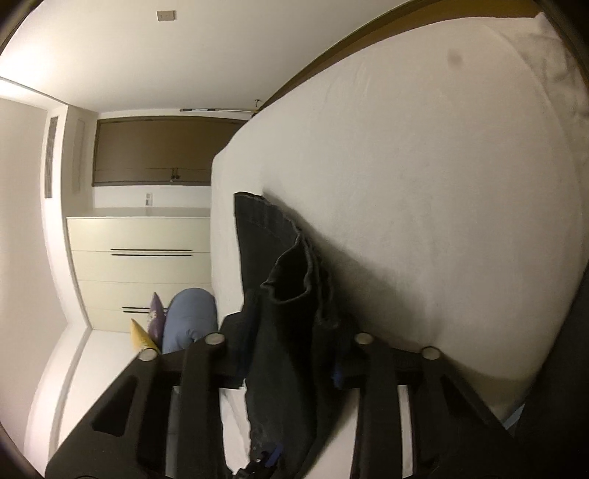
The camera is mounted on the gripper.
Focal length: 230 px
Is the surface at <231, 352> further away from the camera than the surface at <162, 292>? Reply YES or NO. Answer: NO
Which has the lower depth value, the surface at <151, 381> or the surface at <358, 350>? Answer: the surface at <151, 381>
depth of the surface at <196, 171>
No need to be exact. Answer: roughly 2451 mm
For the surface at <128, 225> and the surface at <223, 351>, which is farther from the camera? Answer: the surface at <128, 225>
Tell me the distance between the surface at <151, 381> and the surface at <223, 351>. No need to be exact. Answer: roughly 30 mm
I'm wondering how far the surface at <358, 350> is from the surface at <162, 292>. No need to be exact. Answer: roughly 2985 mm
